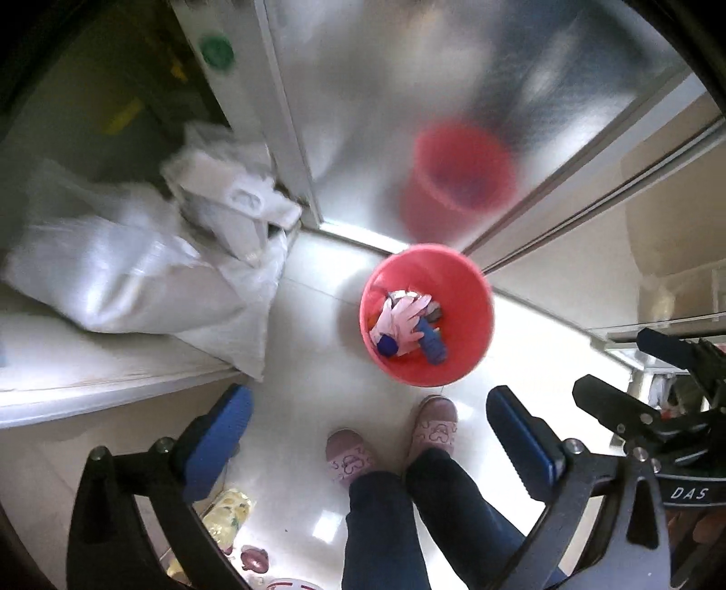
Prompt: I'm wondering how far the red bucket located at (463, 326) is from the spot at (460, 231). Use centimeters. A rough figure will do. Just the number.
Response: 18

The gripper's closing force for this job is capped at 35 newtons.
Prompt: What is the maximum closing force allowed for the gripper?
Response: The closing force may not go above 35 newtons.

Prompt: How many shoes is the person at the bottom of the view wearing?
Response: Two shoes

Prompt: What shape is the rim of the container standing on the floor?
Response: The rim is round.

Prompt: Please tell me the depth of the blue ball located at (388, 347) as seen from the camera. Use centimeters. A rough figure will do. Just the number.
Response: 55

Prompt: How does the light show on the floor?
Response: The floor is brightly lit, with a shiny patch of glare near the feet.

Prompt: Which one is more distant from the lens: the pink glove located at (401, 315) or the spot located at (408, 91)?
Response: pink glove

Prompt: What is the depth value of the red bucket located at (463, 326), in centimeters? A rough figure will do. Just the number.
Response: 49

